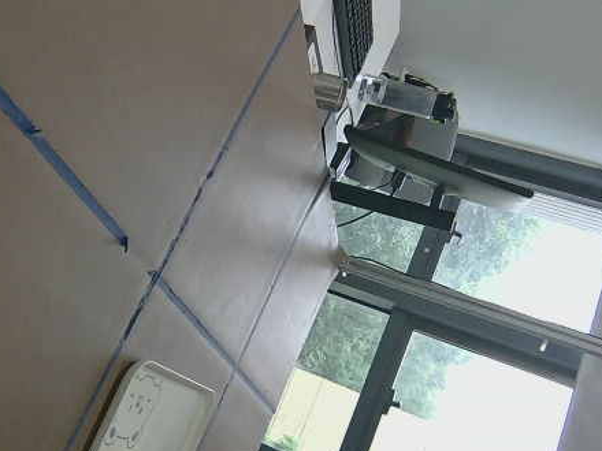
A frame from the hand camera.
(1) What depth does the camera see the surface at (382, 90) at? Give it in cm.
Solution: Roughly 165.0 centimetres.
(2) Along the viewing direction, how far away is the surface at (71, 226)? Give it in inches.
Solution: The camera is 20.2 inches from the surface at (71, 226).
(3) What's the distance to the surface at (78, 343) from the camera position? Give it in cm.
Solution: It's roughly 57.4 centimetres from the lens.
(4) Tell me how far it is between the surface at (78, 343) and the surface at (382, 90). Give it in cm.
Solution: Around 123.6 centimetres.
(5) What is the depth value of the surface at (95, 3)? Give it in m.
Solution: Somewhere near 0.466 metres.
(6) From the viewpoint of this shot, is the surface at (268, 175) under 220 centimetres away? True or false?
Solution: True.
